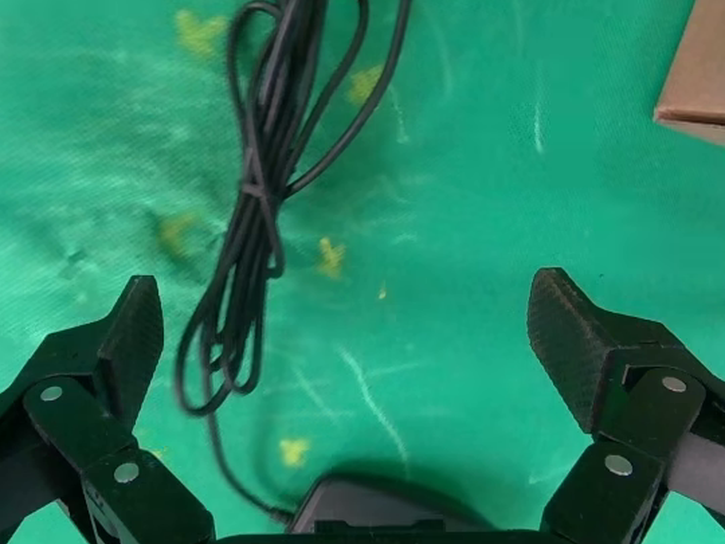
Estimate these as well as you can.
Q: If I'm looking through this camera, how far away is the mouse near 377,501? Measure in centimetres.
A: 24
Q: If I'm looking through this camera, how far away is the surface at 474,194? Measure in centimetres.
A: 22
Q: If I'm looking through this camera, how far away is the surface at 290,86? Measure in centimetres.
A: 16
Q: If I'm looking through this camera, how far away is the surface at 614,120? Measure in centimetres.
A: 24
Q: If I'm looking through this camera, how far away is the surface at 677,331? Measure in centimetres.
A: 29
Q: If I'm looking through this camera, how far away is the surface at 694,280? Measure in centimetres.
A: 29
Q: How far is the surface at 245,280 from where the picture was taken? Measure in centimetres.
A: 17
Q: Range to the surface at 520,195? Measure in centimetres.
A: 23
